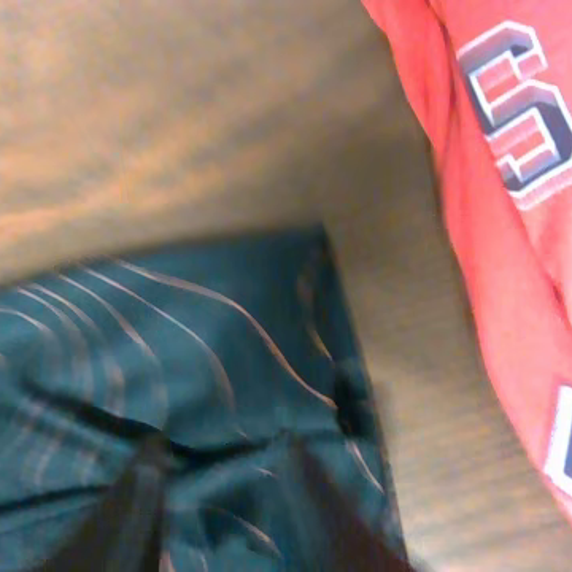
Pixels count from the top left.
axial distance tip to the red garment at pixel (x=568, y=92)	0.10 metres
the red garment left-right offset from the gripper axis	0.11 metres right
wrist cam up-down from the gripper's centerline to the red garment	0.06 metres up
